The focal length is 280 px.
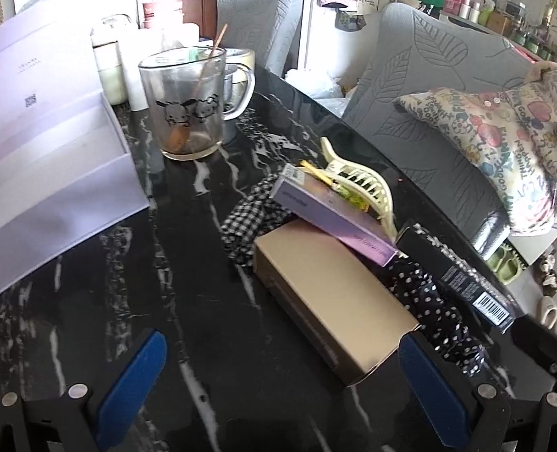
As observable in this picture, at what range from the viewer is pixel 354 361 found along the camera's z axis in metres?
0.121

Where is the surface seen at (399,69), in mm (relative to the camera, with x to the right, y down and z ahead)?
(222, -297, 434)

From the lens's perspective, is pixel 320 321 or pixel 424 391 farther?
pixel 320 321

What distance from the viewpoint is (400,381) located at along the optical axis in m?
0.146

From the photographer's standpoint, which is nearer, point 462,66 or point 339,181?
point 339,181

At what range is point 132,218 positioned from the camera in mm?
225

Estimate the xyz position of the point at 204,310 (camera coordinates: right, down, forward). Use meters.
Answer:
(-0.049, 0.055, 0.174)

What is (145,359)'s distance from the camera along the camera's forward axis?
0.281 feet

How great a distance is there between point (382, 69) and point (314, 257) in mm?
478

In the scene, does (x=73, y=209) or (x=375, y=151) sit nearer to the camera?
(x=73, y=209)

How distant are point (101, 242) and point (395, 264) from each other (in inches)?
9.18

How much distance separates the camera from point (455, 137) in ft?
0.984

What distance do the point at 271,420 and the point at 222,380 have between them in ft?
0.122

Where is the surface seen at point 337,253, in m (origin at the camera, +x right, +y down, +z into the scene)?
(0.035, 0.016, 0.164)

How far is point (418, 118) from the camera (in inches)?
13.73

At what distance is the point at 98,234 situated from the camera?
211 mm

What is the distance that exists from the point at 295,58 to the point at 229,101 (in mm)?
1808

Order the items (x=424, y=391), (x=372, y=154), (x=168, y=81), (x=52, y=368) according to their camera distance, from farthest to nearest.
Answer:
(x=372, y=154) > (x=168, y=81) > (x=52, y=368) > (x=424, y=391)

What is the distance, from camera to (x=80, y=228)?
197mm

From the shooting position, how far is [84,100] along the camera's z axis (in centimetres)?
29.4

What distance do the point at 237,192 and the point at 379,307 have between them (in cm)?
16.2

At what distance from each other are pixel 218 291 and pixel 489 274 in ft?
0.789

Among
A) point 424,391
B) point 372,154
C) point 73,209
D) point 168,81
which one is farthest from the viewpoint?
point 372,154
